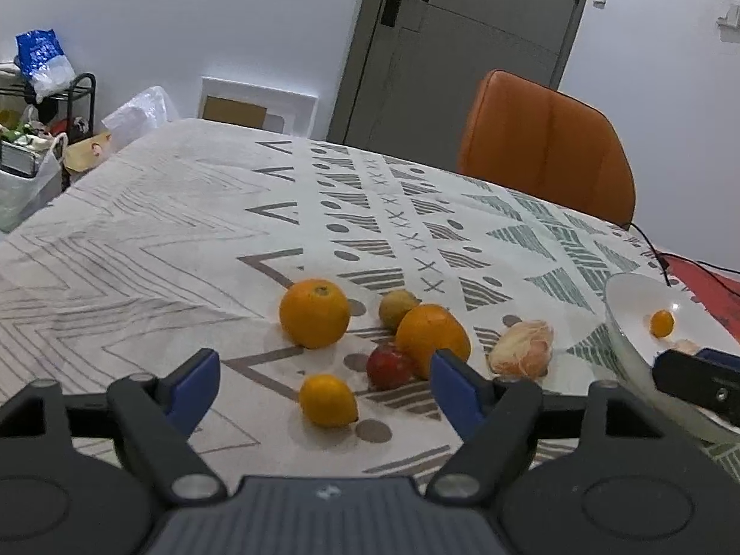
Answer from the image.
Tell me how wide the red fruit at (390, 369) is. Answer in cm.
2.3 cm
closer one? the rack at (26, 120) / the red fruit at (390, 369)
The red fruit
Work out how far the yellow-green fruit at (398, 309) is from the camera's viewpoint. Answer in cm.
26.3 cm
